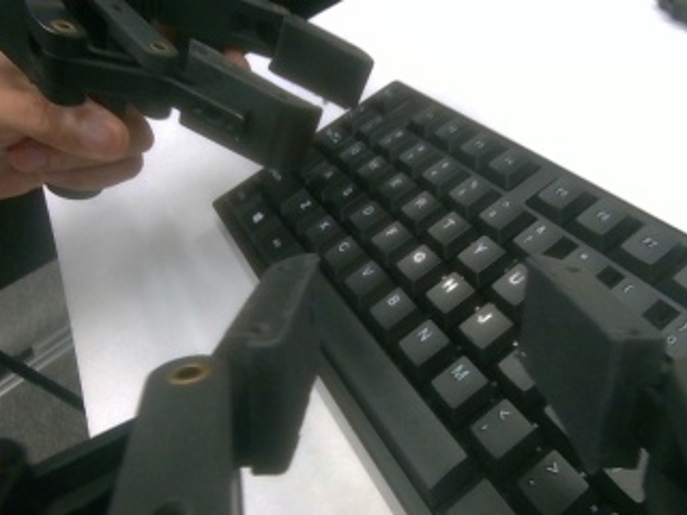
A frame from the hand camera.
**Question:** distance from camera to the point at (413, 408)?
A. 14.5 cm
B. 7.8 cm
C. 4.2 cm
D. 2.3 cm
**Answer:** A

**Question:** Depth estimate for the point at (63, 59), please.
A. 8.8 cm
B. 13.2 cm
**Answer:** B

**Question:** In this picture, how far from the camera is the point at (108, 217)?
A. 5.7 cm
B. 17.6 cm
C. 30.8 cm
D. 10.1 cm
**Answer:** C

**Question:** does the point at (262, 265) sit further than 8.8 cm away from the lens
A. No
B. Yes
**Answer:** B

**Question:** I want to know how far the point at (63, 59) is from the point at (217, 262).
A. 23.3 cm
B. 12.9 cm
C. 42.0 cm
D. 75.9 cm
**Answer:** B

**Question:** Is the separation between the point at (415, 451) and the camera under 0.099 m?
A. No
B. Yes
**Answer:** A

